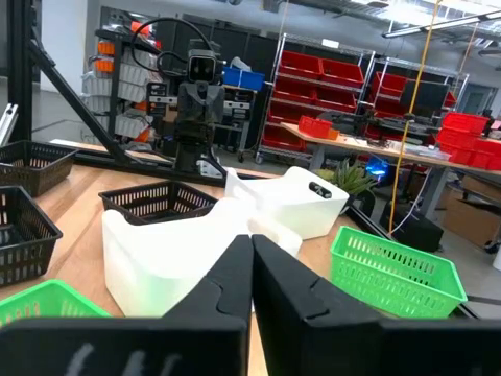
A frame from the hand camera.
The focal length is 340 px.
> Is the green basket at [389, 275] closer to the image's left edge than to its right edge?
No.
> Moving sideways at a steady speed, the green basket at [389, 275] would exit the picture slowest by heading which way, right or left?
Left.
